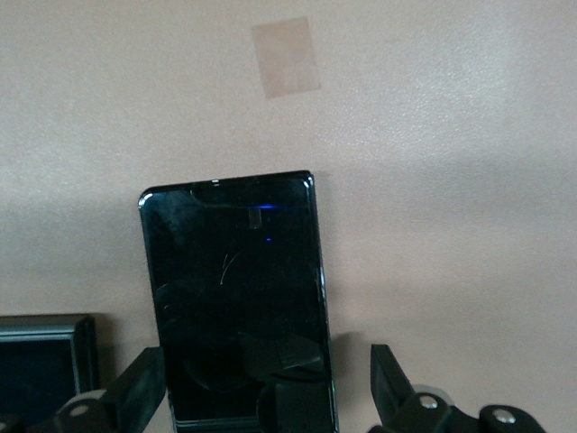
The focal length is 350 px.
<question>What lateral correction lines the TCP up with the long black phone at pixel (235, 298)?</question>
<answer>Left by 1.2 cm</answer>
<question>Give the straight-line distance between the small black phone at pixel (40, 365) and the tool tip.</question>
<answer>About 9.4 cm</answer>
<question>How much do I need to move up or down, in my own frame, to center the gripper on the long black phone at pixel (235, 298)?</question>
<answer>Up by 3.3 cm</answer>
